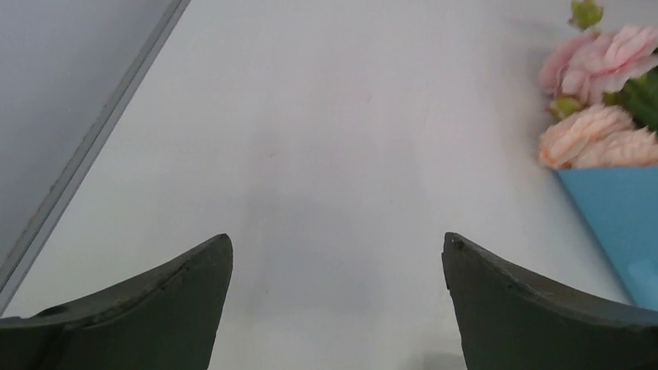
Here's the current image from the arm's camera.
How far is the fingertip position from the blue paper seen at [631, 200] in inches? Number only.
9.6
